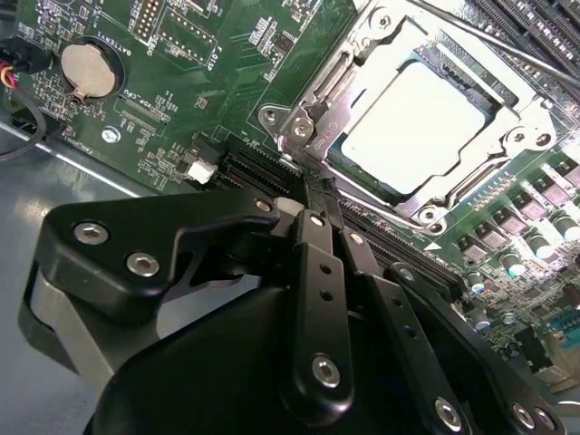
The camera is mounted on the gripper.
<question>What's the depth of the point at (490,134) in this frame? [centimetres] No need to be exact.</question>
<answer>It's 14 cm away.</answer>
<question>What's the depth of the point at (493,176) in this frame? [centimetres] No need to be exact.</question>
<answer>It's 15 cm away.</answer>
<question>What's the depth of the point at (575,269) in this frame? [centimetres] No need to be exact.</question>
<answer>It's 18 cm away.</answer>
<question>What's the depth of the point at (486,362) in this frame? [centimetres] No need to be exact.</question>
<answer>It's 9 cm away.</answer>
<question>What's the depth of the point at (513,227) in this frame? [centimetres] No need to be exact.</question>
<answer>It's 16 cm away.</answer>
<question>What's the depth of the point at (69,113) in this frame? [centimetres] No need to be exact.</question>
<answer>It's 15 cm away.</answer>
